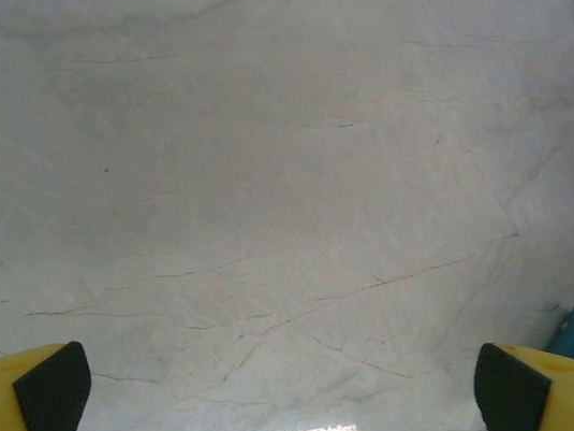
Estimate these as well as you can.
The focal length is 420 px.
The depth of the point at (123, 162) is 16.8 cm.
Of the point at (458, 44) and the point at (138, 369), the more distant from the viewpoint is the point at (458, 44).
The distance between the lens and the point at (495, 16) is 25.1 cm.
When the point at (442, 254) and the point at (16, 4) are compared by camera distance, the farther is the point at (442, 254).
